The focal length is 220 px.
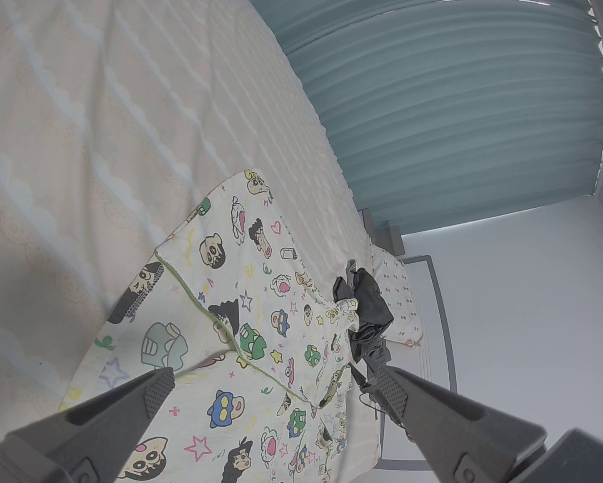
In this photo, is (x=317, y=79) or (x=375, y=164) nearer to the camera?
(x=317, y=79)

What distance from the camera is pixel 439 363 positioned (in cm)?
106.6

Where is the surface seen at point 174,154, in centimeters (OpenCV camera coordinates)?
(-13.9, -10.2, 20.9)

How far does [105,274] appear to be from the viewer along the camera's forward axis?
11.9 centimetres

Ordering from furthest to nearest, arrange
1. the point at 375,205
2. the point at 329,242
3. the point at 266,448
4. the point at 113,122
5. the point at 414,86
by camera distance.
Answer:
the point at 375,205 → the point at 414,86 → the point at 329,242 → the point at 266,448 → the point at 113,122

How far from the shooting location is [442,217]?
1.760 metres

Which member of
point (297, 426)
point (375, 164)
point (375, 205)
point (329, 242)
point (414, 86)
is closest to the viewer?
point (297, 426)

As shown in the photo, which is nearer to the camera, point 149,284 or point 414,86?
point 149,284

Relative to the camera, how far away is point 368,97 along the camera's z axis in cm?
118.3

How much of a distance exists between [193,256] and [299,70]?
137.6 cm

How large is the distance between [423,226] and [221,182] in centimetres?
202.2

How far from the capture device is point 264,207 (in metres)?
0.344

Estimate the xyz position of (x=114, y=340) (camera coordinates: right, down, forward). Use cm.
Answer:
(-13.1, 6.8, 10.8)

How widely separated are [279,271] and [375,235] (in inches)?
65.08

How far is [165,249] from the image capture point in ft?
0.560

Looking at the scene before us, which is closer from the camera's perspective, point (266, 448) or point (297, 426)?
point (266, 448)

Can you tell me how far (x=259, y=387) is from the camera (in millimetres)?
225

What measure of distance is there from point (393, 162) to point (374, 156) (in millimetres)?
147

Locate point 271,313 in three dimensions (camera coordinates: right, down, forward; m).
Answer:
(-0.043, 0.107, 0.308)

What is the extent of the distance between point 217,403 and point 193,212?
20.1 centimetres

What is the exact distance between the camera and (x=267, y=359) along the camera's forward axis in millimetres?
255

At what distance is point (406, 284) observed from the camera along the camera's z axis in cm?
153.3
